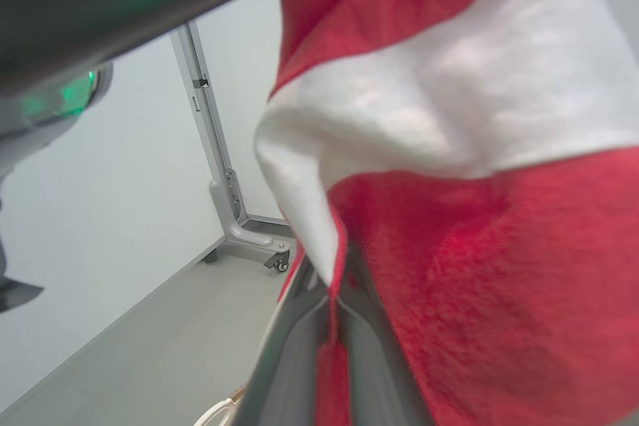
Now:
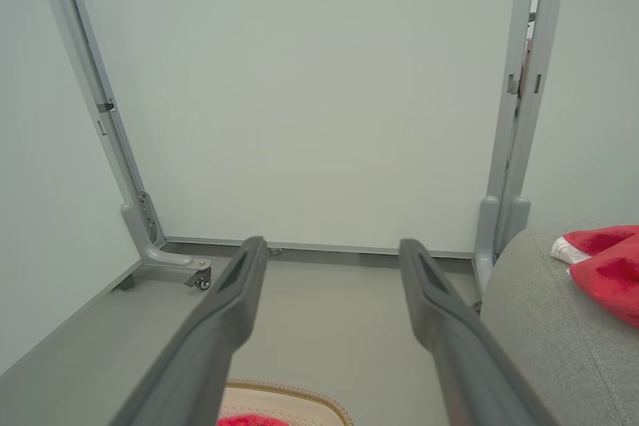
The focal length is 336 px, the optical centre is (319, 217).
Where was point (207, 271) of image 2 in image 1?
[286, 254]
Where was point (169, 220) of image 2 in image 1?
[252, 199]
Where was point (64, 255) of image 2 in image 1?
[157, 227]
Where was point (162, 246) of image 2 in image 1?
[244, 224]
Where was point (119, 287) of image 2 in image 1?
[203, 260]
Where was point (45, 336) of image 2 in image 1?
[137, 301]
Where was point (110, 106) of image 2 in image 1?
[204, 82]
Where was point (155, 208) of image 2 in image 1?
[239, 186]
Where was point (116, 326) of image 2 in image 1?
[199, 298]
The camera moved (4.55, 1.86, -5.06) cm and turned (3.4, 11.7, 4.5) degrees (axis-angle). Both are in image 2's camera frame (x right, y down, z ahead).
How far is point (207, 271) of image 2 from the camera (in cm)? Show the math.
Match in image 1: (286, 254)
Lens distortion: small
Corrected for the turn = (286, 254) rotated by (-3.4, -11.7, -4.5) degrees = (218, 282)
Shift in x = 218 - 207 = 11 px
Pixels from centre = 218 - 319 = -101 px
Depth = (focal length * move right - pixels from centre * move ahead) / shift = (336 * 4.55 - (-101) * (-5.06)) / 11 = (1528.8 - 511.06) / 11 = 1017.74 / 11 = 92.5 cm
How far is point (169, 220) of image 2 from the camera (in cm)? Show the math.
Match in image 1: (252, 199)
Lens distortion: small
Corrected for the turn = (252, 199) rotated by (-3.4, -11.7, -4.5) degrees = (176, 227)
Shift in x = 176 - 169 = 7 px, too small to triangulate
Depth by eye: about 104.8 cm
